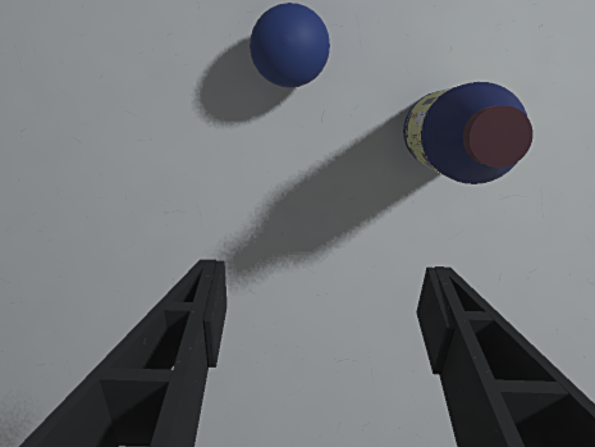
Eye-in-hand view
Of the ball at (289, 45) and the bottle at (468, 132), the shallower in depth is the bottle.
From where the picture was taken, pixel (12, 126) is about 40 centimeters away.
The direct distance between the ball at (289, 45) and pixel (383, 351) works out to 26 centimeters.
Relative to the camera, pixel (535, 126) sits at a depth of 37 centimeters.
The depth of pixel (410, 163) is 38 centimeters.
Along the camera's viewing axis, pixel (347, 137) is 38 centimeters out.
The bottle at (468, 132) and pixel (12, 126) sit about 36 centimeters from each other.
Pixel (383, 351) sits 42 centimeters from the camera.
